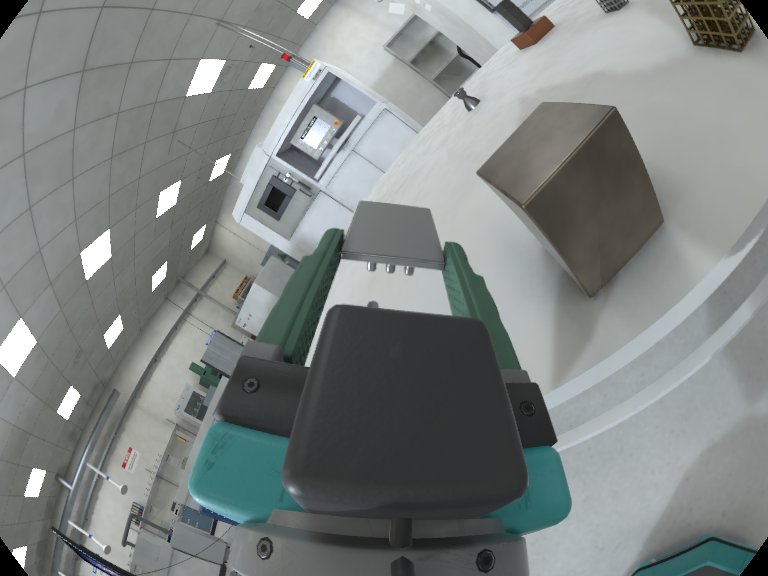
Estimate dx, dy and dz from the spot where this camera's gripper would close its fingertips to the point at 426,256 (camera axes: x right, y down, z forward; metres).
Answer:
(0.018, 0.007, -0.014)

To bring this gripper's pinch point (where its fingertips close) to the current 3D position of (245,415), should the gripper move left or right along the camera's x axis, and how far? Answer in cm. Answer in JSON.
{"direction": "left", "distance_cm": 3.6}

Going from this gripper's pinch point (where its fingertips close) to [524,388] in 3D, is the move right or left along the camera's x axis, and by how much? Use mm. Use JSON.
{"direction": "right", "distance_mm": 31}

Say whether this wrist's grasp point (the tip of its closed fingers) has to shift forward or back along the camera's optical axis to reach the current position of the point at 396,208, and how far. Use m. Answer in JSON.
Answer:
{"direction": "forward", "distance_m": 0.044}

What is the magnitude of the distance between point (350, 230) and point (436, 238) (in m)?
0.055

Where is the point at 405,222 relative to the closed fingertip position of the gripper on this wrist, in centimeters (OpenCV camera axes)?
(0.9, -2.1, 2.3)

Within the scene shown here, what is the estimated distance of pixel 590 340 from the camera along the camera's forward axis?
0.411 feet

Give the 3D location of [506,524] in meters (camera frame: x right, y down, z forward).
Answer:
(0.023, 0.044, 0.035)

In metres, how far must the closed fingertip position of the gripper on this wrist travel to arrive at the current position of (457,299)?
0.059

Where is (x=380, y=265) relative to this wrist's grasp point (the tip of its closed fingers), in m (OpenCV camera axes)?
(-0.012, -0.018, 0.357)

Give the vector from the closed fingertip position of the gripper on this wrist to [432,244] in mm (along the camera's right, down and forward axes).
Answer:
(24, -2, -1)

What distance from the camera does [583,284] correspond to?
0.428 feet

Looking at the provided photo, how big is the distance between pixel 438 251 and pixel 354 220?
6.3 centimetres

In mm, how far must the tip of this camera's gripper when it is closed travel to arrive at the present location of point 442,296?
138

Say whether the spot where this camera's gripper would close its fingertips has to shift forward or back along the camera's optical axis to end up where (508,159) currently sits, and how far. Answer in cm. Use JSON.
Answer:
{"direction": "back", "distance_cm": 2.9}

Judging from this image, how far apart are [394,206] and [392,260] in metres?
0.082

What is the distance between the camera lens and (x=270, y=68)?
425.1cm

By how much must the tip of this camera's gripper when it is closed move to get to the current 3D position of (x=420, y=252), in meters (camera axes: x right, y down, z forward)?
(0.015, 0.005, -0.011)

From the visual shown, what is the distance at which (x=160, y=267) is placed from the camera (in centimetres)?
528.2

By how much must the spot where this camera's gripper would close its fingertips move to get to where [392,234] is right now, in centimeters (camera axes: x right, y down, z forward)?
(0.0, -0.9, 0.5)
